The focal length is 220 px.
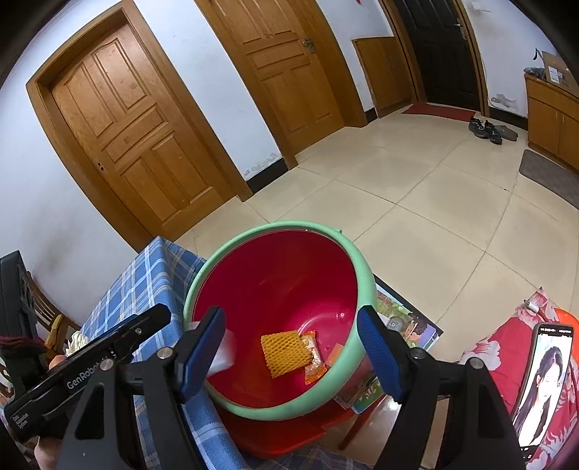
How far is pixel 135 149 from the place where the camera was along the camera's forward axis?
1.224 metres

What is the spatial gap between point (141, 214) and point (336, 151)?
1.645 metres

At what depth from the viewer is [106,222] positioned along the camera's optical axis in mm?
1157

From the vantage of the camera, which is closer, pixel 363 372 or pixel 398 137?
pixel 363 372

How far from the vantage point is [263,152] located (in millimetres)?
1532

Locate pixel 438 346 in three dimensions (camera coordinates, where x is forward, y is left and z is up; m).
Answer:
(0.515, -0.448, -0.288)

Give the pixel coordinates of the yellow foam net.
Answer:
[286,352]

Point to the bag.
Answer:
[224,348]

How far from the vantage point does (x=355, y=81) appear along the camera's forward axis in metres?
1.535

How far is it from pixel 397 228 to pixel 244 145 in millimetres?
1169

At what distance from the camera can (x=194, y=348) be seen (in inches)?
3.12

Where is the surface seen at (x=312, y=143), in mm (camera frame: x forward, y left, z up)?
(1893, -207, 1011)

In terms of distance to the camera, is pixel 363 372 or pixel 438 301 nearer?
pixel 363 372

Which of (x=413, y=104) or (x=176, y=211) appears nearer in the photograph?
(x=176, y=211)

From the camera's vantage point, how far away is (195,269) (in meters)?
0.483

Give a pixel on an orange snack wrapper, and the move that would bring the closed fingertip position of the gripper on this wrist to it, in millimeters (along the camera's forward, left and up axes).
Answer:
(316, 363), offset (247, -47, -172)

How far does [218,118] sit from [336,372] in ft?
5.127

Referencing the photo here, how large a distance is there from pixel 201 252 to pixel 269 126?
1.029 metres

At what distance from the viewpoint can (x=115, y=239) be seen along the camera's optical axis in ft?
4.081

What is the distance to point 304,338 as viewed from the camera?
1.330 ft

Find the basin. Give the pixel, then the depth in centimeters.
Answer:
(365, 281), 18.4 centimeters
